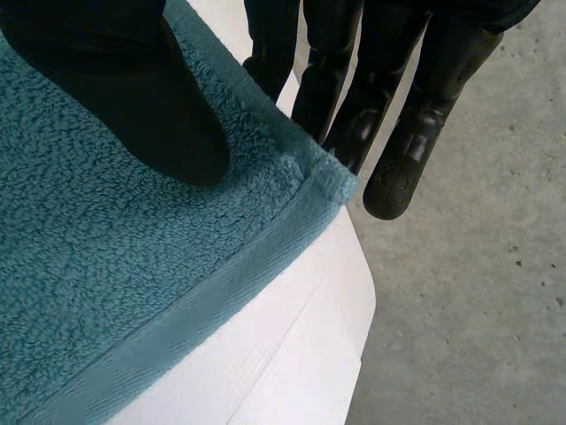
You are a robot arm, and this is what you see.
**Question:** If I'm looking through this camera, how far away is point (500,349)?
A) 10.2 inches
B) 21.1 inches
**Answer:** B

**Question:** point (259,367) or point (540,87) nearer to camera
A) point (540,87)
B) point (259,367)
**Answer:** B

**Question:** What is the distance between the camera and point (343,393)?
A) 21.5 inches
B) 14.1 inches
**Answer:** B

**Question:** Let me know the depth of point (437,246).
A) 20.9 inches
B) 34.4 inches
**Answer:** A

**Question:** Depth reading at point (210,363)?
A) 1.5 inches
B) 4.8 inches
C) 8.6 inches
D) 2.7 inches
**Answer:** C

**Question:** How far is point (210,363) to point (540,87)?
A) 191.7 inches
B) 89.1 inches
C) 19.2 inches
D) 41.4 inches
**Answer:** C

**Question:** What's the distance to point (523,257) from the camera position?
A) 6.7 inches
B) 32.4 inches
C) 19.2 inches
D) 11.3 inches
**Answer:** C

